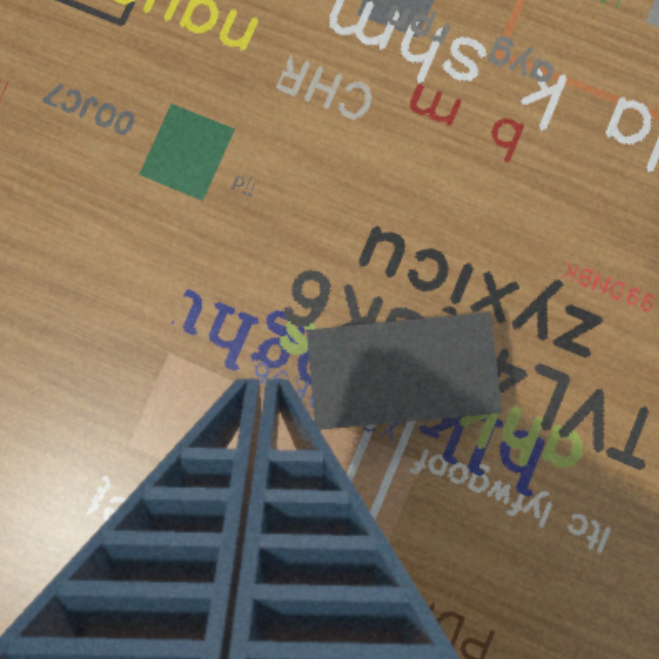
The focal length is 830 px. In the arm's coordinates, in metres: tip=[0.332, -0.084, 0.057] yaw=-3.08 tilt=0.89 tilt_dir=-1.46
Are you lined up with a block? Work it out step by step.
Block: pixel (403, 371)
Spot straight below the gripper: (299, 398)
Error right in the image: about 0.021 m
Error up in the image: about 0.005 m
Image right, in the arm's axes = (cos(yaw), sin(yaw)) = (cos(-3.08), sin(-3.08)) = (-0.998, -0.062)
Image up, in the arm's axes = (-sin(yaw), cos(yaw)) = (0.062, -0.998)
Move = error right * image right + error up * image up = 0.021 * (-0.998, -0.062) + 0.005 * (0.062, -0.998) = (-0.021, -0.006) m
Target = tip + move = (0.332, -0.084) + (-0.021, -0.006) = (0.311, -0.090) m
Distance to move = sqrt((-0.021)^2 + (-0.006)^2) = 0.022 m
Lined up (within 0.02 m)? 0.022 >= 0.02, so no
